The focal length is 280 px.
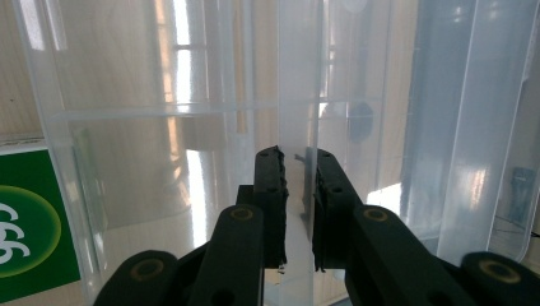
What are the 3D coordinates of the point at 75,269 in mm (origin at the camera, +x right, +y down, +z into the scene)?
(-118, 71, 167)

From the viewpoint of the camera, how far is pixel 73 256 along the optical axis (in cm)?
16.4

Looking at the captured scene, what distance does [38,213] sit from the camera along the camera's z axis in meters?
0.15

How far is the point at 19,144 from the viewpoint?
15.1 centimetres

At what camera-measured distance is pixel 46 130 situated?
20.2cm

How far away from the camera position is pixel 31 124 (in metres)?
0.20

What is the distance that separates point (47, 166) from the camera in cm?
14.9

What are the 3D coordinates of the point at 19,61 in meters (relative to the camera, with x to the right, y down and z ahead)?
(-0.175, -0.064, 0.193)

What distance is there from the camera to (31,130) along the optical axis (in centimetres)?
20.3

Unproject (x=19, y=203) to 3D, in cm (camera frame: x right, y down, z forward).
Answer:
(-13.4, 2.7, 14.8)

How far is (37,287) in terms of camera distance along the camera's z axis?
161mm

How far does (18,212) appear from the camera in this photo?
0.15 meters
